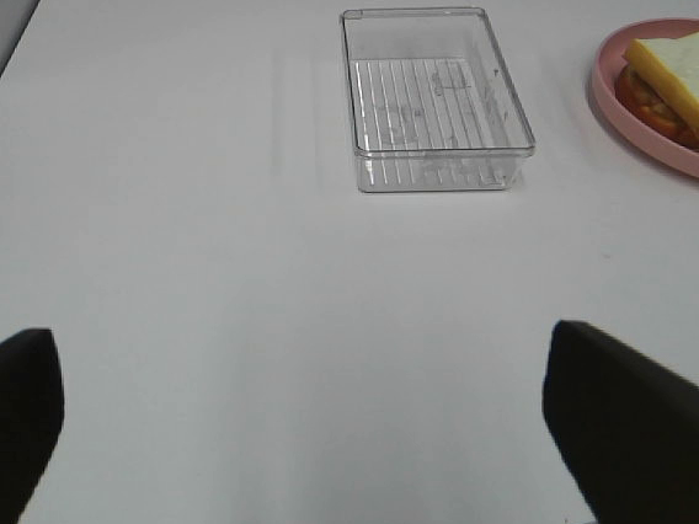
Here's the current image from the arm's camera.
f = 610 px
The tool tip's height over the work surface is 24.6 cm.
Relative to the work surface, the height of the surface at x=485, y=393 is 0.0 cm.
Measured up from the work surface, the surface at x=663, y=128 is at 1.8 cm.
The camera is 35.9 cm above the work surface.
